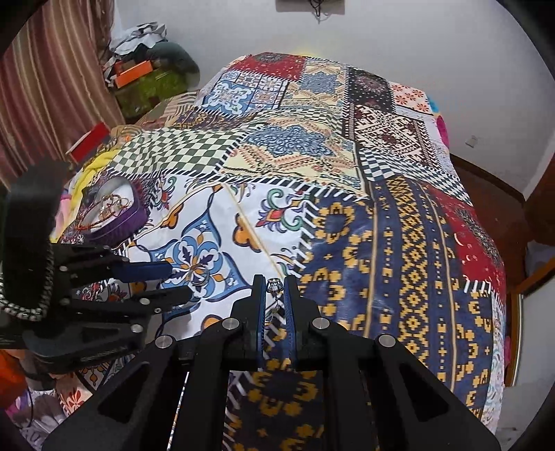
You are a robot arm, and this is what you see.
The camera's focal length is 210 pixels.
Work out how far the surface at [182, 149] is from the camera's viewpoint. 27.1 cm
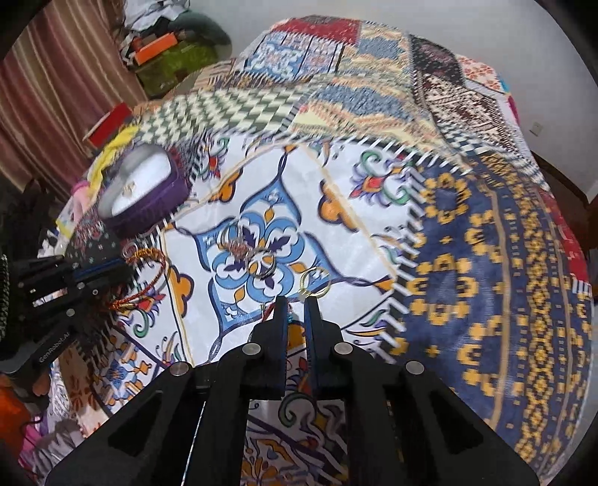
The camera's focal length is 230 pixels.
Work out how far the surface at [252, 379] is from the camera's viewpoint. 6.6 cm
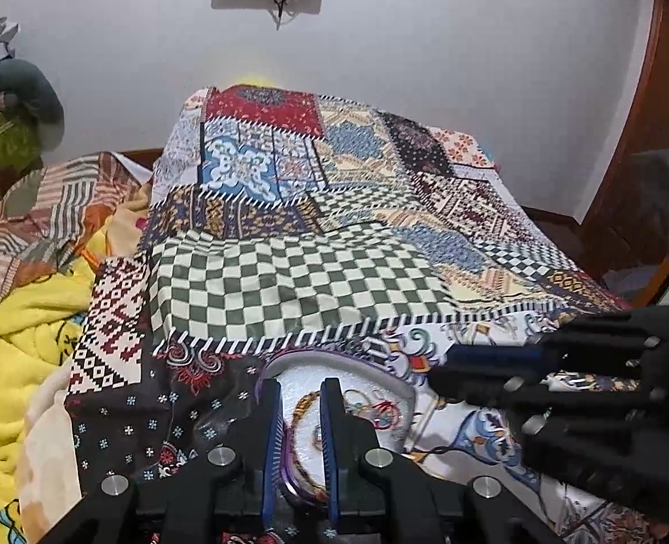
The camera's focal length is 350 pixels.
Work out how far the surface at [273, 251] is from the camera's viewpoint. 31.9 cm
